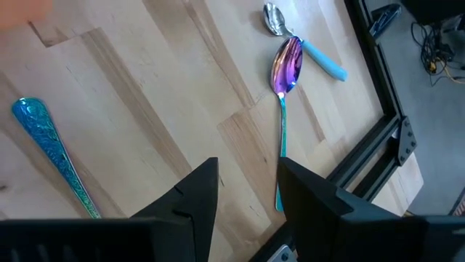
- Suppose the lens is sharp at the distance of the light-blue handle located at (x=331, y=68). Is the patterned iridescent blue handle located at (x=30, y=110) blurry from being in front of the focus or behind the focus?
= in front of the focus
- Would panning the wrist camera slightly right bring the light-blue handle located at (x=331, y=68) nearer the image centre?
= yes
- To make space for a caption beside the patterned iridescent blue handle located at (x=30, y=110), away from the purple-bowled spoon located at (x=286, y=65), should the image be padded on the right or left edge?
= left
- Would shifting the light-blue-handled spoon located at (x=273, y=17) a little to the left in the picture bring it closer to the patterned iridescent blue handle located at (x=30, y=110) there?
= yes
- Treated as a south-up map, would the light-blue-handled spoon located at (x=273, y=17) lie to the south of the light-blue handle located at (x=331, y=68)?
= yes
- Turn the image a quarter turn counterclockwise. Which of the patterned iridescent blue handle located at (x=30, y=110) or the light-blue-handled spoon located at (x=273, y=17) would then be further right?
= the patterned iridescent blue handle
